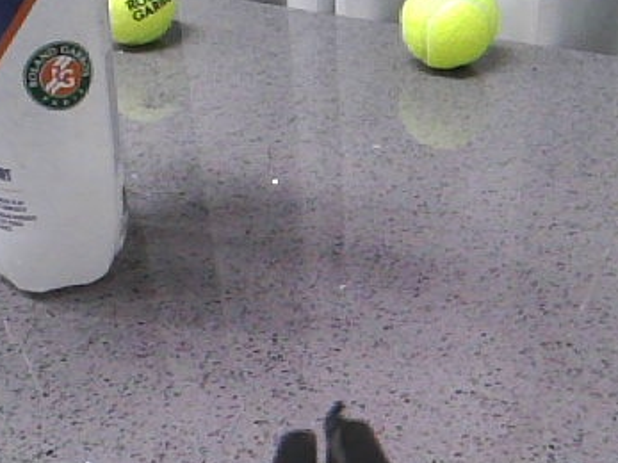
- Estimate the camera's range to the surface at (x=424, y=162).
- 53.1 centimetres
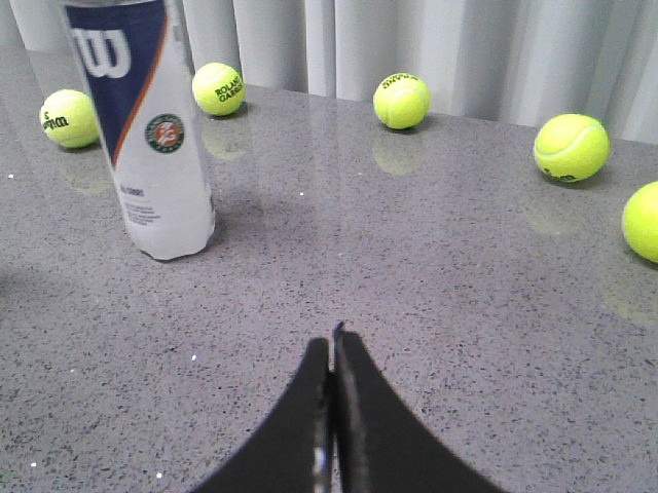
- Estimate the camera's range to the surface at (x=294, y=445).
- 7.2 centimetres
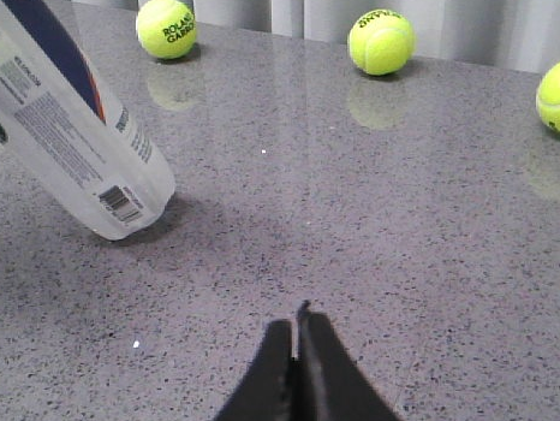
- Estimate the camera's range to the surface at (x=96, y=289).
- 38.3 centimetres
